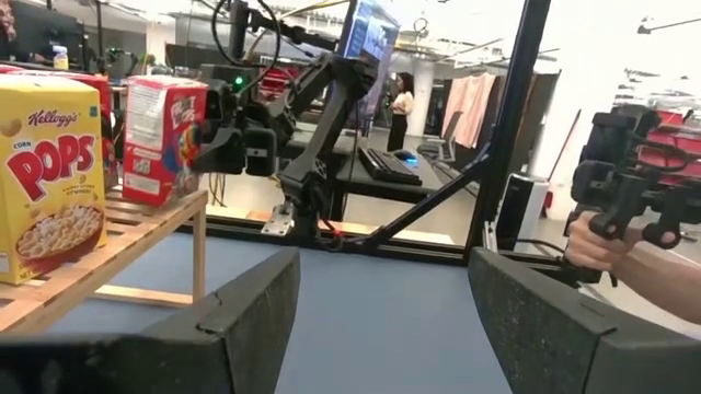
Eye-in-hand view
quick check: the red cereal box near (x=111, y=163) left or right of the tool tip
left
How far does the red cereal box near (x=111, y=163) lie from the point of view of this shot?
15.4 in
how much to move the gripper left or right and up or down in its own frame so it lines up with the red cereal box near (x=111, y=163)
left 11.1 in and down 1.6 in
